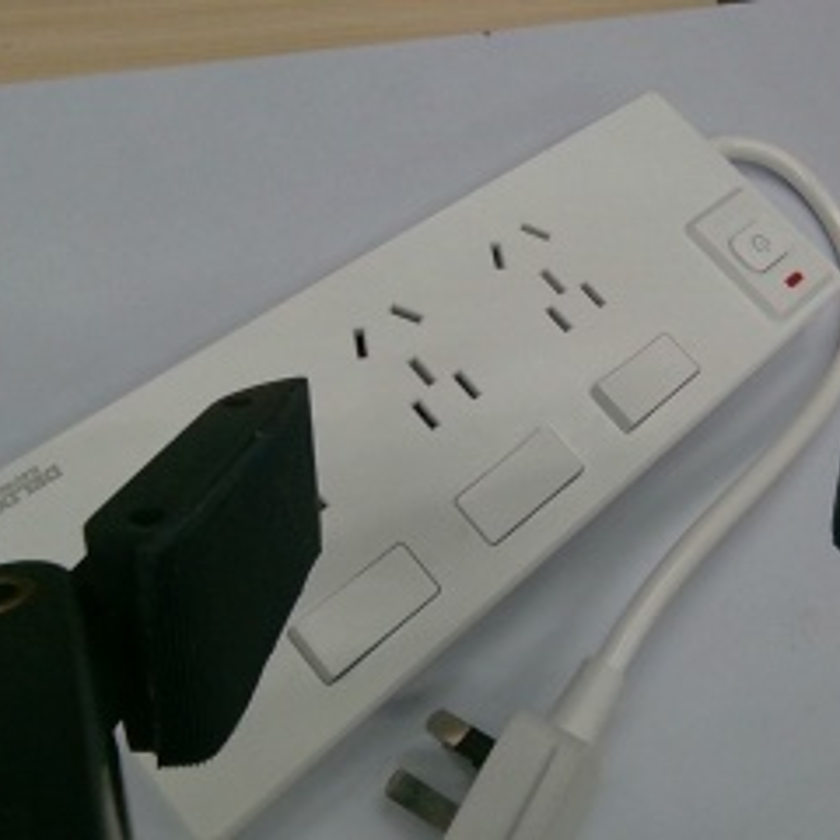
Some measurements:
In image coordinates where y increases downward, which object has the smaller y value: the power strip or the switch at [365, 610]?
the power strip
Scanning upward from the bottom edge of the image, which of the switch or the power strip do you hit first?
the switch
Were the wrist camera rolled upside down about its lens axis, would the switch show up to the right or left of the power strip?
right
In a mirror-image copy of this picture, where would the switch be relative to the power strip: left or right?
right
